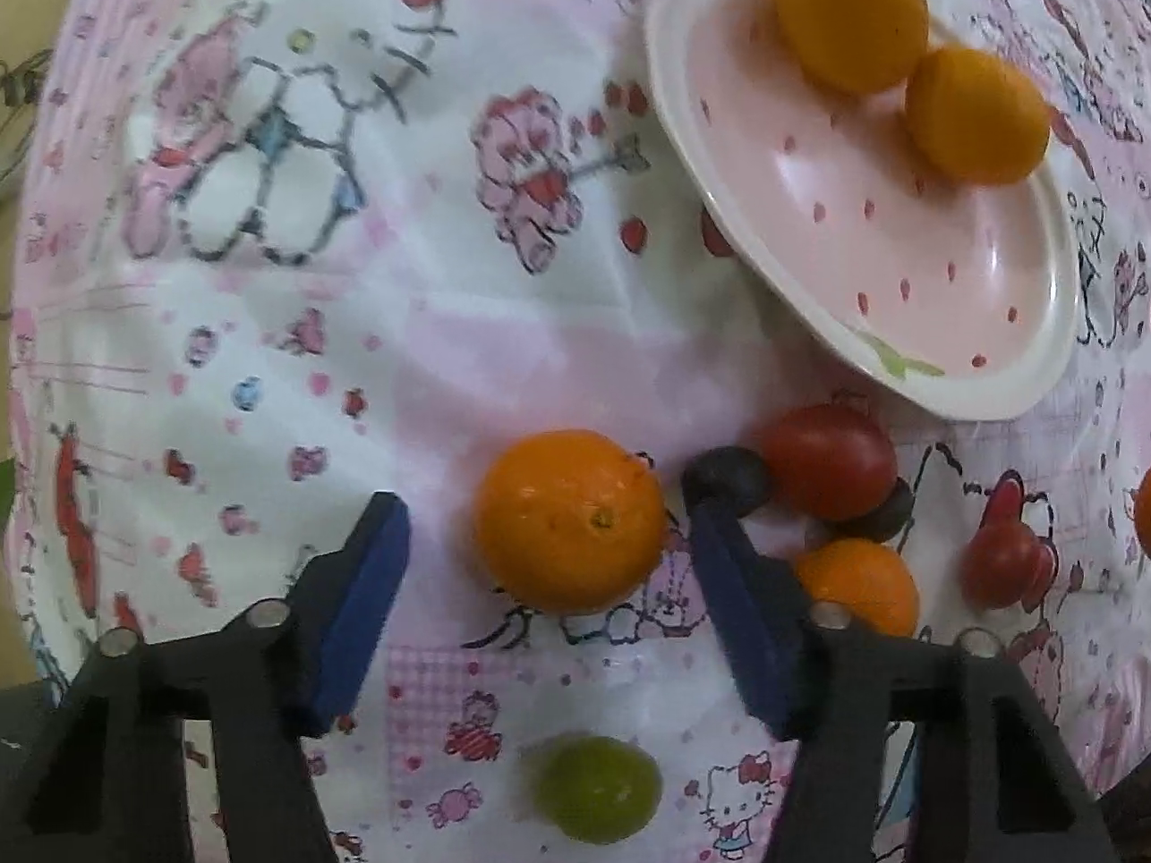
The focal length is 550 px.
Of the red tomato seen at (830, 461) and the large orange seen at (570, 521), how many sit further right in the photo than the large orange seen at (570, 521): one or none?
one
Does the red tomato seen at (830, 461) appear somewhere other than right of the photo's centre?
no
